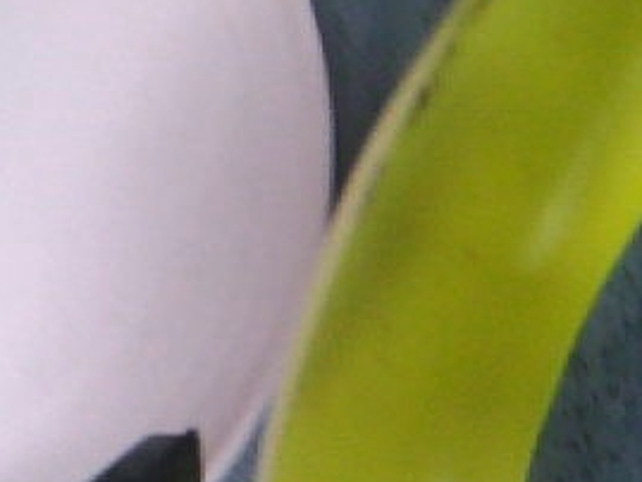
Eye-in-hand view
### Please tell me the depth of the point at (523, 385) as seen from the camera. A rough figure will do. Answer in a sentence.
In this image, the depth of the point at (523, 385) is roughly 14 centimetres.

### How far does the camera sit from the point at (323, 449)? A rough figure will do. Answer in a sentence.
The point at (323, 449) has a depth from the camera of 14 centimetres.

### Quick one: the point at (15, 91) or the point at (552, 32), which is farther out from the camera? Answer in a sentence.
Between the point at (552, 32) and the point at (15, 91), the more distant from the lens is the point at (15, 91).

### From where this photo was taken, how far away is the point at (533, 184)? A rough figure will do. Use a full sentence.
The distance between the camera and the point at (533, 184) comes out to 14 centimetres.

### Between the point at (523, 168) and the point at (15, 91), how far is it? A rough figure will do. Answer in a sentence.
A straight line from the point at (15, 91) to the point at (523, 168) would be 15 centimetres long.

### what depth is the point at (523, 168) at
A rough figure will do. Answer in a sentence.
Along the camera's viewing axis, the point at (523, 168) is 14 centimetres out.

